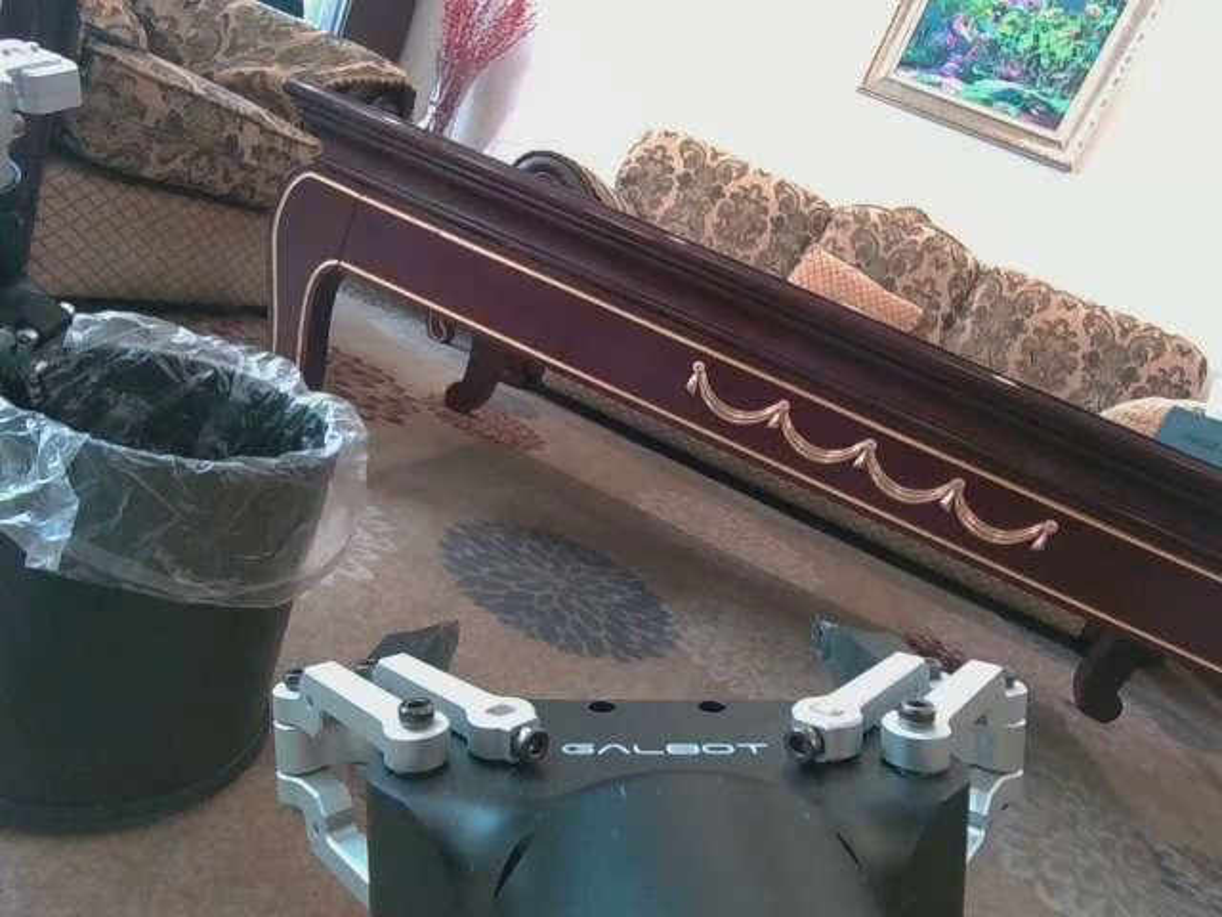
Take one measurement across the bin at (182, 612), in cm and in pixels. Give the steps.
Real span ~ 35.6 cm
Opposite edges: (182, 329), (182, 807)
Span in the image = 807 - 329 = 478 px
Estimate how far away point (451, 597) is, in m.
0.945
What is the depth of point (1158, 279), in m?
2.567
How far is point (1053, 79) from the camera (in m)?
2.550
